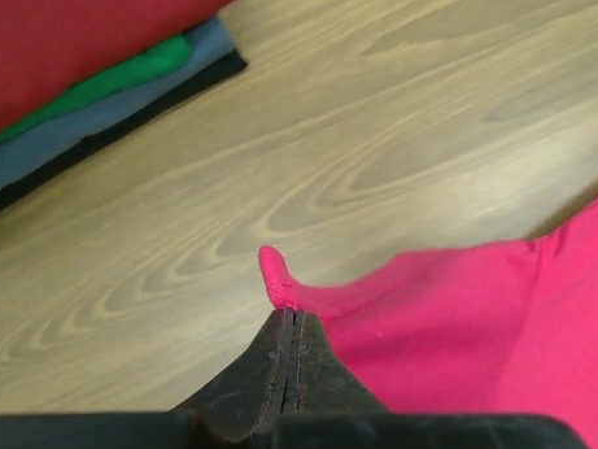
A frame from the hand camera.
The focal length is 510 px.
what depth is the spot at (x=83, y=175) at 33.1 centimetres
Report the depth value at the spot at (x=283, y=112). 33.0 centimetres
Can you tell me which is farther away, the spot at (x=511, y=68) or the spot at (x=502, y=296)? the spot at (x=511, y=68)
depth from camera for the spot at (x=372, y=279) 29.8 centimetres
